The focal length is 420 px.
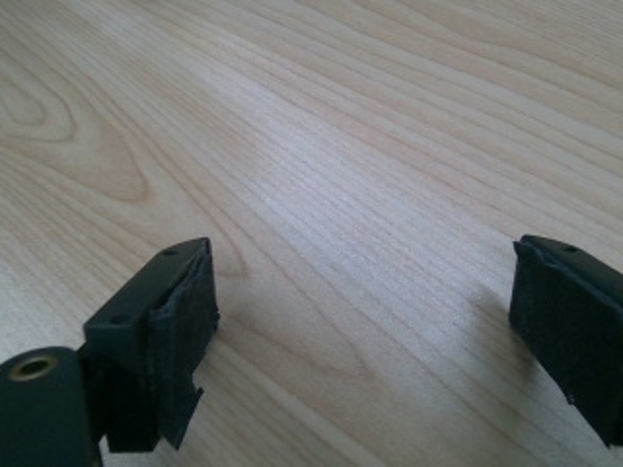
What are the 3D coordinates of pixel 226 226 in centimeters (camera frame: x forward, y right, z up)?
(12.0, -2.4, 0.2)

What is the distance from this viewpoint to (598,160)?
0.416 feet

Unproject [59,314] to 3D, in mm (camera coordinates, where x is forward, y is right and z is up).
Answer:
(109, -63, -20)

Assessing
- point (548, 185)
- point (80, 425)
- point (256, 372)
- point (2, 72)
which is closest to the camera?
point (80, 425)

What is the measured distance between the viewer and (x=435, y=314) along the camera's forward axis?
0.347 ft

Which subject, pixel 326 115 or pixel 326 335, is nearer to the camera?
pixel 326 335

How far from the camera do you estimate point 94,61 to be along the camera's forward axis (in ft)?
0.508

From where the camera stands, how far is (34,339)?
106 millimetres

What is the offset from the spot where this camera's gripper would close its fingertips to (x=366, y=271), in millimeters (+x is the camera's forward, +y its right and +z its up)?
(0, 1, -4)

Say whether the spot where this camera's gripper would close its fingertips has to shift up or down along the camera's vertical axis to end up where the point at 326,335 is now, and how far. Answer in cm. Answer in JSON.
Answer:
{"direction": "down", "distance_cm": 1.9}

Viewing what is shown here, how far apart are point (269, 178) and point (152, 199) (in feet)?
0.113

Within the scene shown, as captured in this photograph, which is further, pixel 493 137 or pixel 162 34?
pixel 162 34

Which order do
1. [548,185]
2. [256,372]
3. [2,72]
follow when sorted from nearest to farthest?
1. [256,372]
2. [548,185]
3. [2,72]

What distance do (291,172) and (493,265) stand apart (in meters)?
0.063

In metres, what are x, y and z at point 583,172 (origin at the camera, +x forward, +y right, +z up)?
(0.125, 0.083, 0.019)

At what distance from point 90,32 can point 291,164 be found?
0.333ft

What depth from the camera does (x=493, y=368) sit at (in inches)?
3.89

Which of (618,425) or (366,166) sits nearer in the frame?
(618,425)

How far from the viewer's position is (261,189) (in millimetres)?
125

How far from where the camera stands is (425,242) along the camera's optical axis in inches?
4.54

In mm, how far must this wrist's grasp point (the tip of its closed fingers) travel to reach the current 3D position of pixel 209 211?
45

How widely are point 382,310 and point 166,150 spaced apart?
0.269 feet

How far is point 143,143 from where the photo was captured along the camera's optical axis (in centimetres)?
13.5

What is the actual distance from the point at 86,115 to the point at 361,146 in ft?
0.298

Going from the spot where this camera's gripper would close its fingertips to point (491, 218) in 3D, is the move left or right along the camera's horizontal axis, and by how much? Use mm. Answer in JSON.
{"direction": "right", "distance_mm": 38}

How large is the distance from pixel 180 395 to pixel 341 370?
1.63 inches

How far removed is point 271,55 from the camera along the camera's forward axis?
0.154 metres
